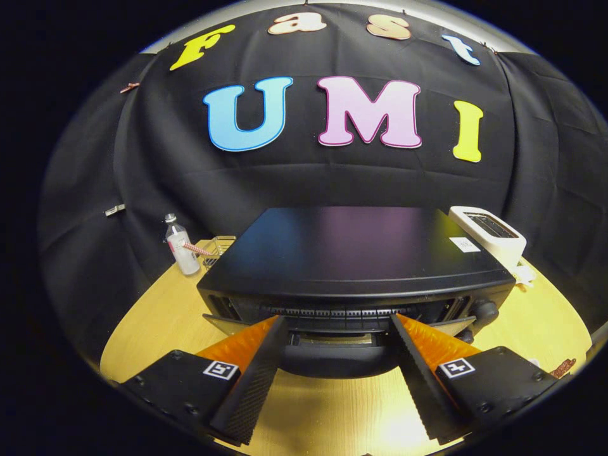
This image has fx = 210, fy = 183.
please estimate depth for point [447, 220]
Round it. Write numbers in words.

twenty-six centimetres

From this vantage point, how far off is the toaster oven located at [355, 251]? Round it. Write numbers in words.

twenty centimetres

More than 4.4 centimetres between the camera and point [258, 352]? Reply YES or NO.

YES

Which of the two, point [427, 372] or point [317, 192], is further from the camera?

point [317, 192]

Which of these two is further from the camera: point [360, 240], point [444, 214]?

point [444, 214]

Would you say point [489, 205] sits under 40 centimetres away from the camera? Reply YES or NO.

NO

